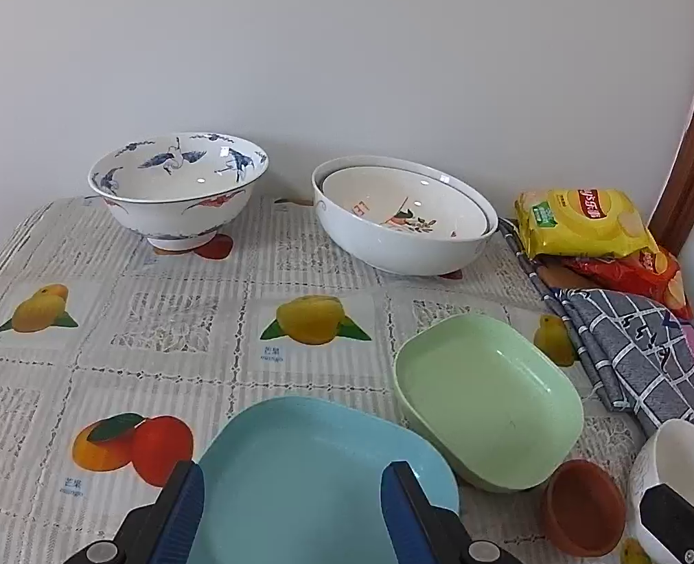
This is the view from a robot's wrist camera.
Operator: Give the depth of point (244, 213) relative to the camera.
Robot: 478 mm
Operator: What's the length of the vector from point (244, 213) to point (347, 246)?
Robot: 152 mm
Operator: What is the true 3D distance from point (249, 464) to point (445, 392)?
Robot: 159 mm
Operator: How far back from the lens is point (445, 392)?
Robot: 308 mm
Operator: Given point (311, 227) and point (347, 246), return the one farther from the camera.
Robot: point (311, 227)
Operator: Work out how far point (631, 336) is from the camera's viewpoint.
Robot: 370 mm
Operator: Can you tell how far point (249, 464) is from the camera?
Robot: 222 mm
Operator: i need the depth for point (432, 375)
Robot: 319 mm
